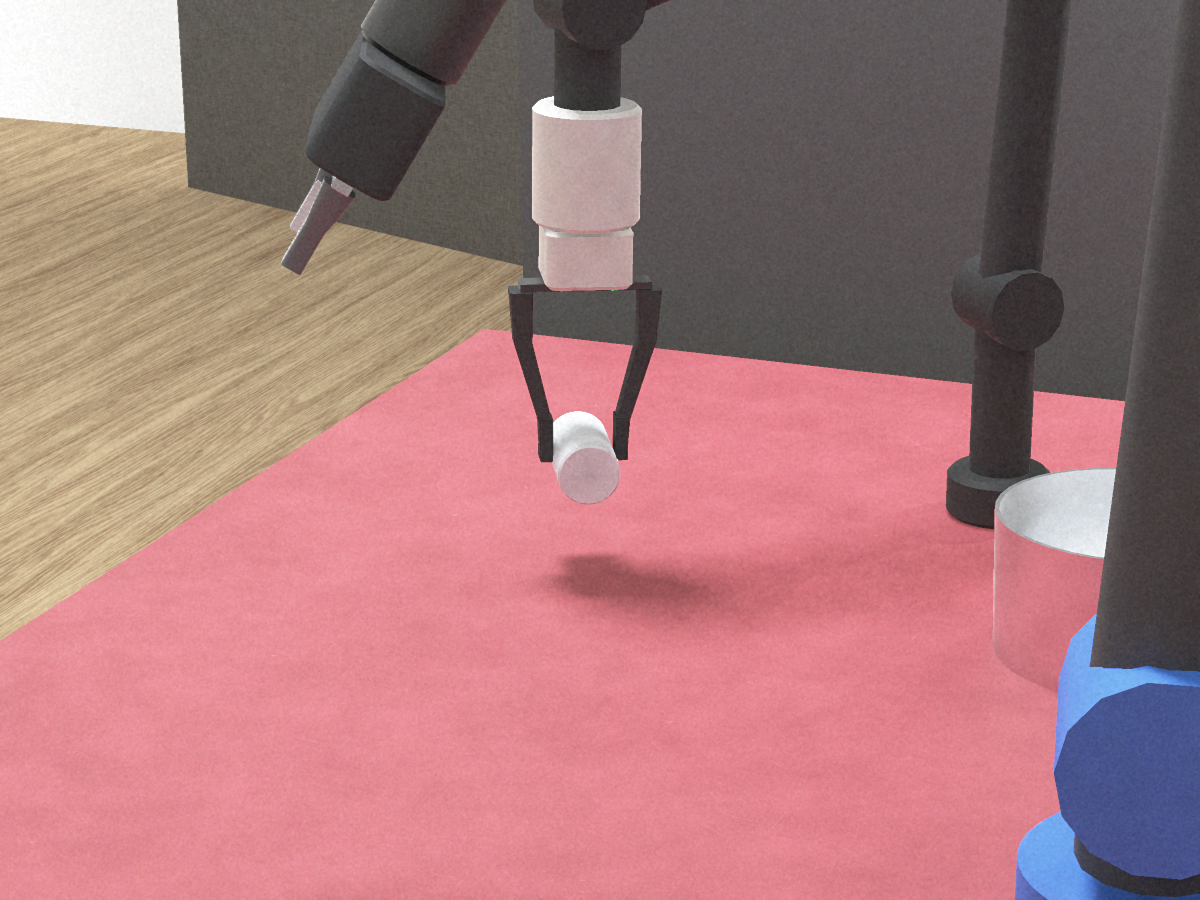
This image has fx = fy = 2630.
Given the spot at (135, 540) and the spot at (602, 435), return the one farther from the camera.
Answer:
The spot at (135, 540)
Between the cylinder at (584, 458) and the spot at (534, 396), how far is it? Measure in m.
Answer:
0.06 m
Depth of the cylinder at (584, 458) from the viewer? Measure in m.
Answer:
1.77 m
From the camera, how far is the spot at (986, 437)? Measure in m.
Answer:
1.91 m
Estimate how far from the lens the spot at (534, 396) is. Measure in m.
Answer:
1.79 m
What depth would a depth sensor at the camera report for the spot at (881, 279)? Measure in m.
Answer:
2.36 m
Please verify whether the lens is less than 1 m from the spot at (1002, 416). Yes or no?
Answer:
No
